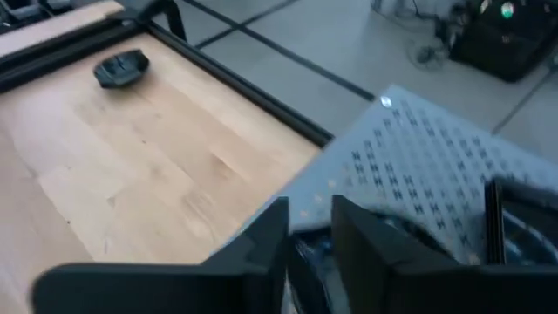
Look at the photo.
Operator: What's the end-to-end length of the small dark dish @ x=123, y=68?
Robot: 8.8 cm.
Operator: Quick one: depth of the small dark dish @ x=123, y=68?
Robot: 47.0 cm.
